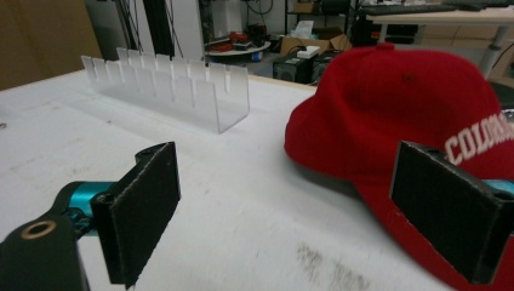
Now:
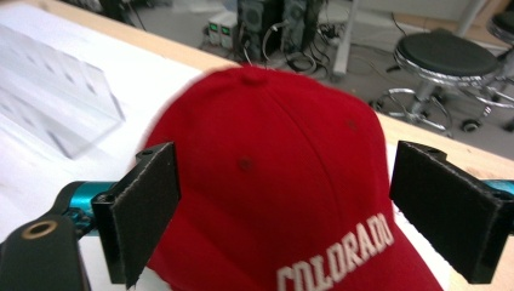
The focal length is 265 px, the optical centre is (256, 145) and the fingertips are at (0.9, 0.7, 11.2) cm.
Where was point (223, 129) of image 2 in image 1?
[382, 66]
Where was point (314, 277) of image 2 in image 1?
[475, 140]
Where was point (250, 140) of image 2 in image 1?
[405, 67]
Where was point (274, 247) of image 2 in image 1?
[439, 127]
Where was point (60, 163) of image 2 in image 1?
[211, 136]
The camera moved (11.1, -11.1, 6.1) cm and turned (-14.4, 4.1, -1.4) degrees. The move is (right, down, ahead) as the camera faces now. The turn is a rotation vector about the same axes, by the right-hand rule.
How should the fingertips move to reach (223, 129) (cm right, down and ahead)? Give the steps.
Match in image 1: (382, 66)
Lens distortion: small
With the camera's turn undone = (382, 66) rotated by (14.4, -4.1, 1.4) degrees = (375, -7)
Shift in x = 375 − 223 = 152 px
Pixels from centre = 375 − 256 = 119 px
Depth = (focal length × move right − pixels from centre × move ahead) / shift = (265 × 11.1 − 119 × 6.1) / 152 = (2941.5 − 725.9) / 152 = 2215.6 / 152 = 14.6 cm
Right of the camera = (x − centre x) × depth / focal length = (223 − 256) × 14.6 / 265 = -1.8 cm
Down from the camera = (y − centre y) × depth / focal length = (129 − 145) × 14.6 / 265 = -0.9 cm
From the fingertips = (right, down, depth) − fingertips = (-1.8, -0.9, 14.6) − (0.9, 0.7, 11.2) = (-2.7, -1.6, 3.4) cm
Would closing now pinch that exact spot? no
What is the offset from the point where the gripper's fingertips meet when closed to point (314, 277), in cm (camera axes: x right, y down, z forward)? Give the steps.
Match in image 1: (475, 140)
Lens distortion: small
With the camera's turn undone = (475, 140) rotated by (14.4, -4.1, 1.4) degrees = (452, 79)
Shift in y = 79 − 277 = -198 px
Pixels from centre = 79 − 145 = -66 px
Depth = (focal length × move down − pixels from centre × move ahead) / shift = (265 × (-11.1) − (-66) × 6.1) / (-198) = (-2941.5 − (-402.6)) / (-198) = -2538.9 / (-198) = 12.8 cm
Right of the camera = (x − centre x) × depth / focal length = (314 − 256) × 12.8 / 265 = 2.8 cm
Down from the camera = (y − centre y) × depth / focal length = (277 − 145) × 12.8 / 265 = 6.4 cm
From the fingertips = (right, down, depth) − fingertips = (2.8, 6.4, 12.8) − (0.9, 0.7, 11.2) = (1.9, 5.7, 1.6) cm
Would closing now pinch that exact spot? no
